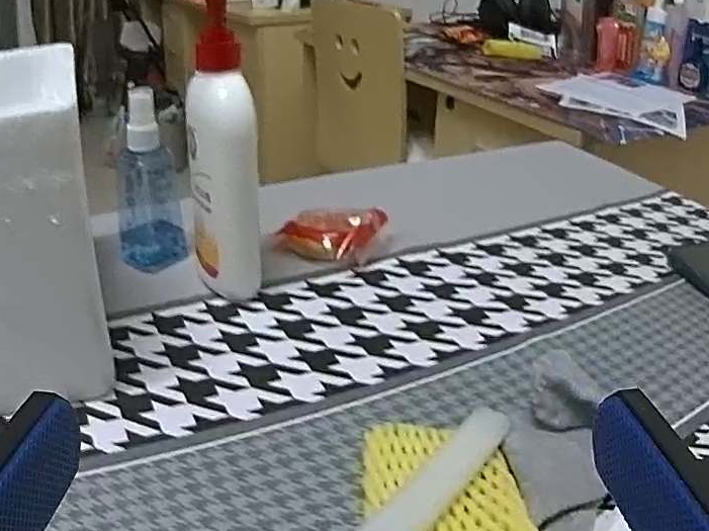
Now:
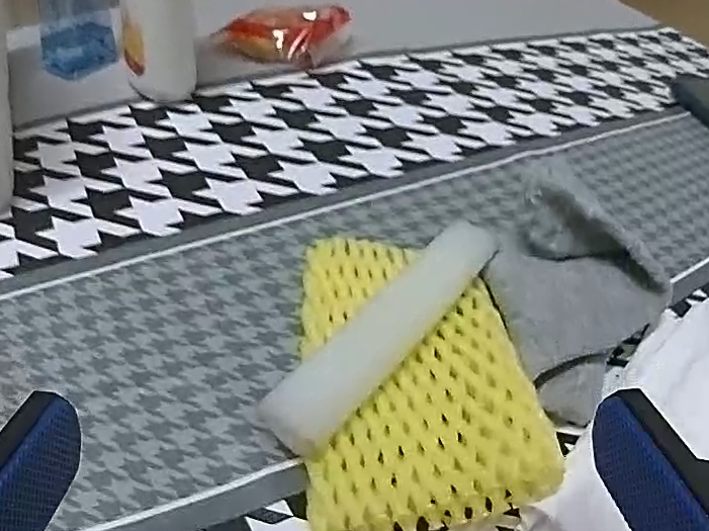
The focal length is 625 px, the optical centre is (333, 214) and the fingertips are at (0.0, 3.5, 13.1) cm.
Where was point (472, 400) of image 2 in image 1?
out of view
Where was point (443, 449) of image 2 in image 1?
out of view
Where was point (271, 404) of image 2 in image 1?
out of view
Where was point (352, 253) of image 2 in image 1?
[400, 434]
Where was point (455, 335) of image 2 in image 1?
[479, 495]
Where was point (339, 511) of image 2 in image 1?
out of view
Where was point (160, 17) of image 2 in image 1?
[232, 232]
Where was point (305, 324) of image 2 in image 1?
[366, 489]
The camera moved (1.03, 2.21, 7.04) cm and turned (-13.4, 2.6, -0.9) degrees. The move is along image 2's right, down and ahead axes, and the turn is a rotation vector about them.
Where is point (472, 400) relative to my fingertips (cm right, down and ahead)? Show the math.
Match in image 1: out of view, so can't triangulate
Estimated depth ≈ 17.1 cm
Right of the camera ≈ 4.0 cm
Down from the camera ≈ 5.3 cm
Offset = (right, down, depth) − fingertips = (4.0, 5.3, 17.1) − (0.0, 3.5, 13.1) = (4.0, 1.8, 4.0) cm
Between the fingers? no
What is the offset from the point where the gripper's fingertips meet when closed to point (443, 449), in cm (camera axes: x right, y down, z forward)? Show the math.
Match in image 1: out of view, so can't triangulate
Estimated depth ≈ 15.9 cm
Right of the camera ≈ 3.0 cm
Down from the camera ≈ 6.4 cm
Offset = (right, down, depth) − fingertips = (3.0, 6.4, 15.9) − (0.0, 3.5, 13.1) = (3.0, 2.9, 2.8) cm
Between the fingers? no
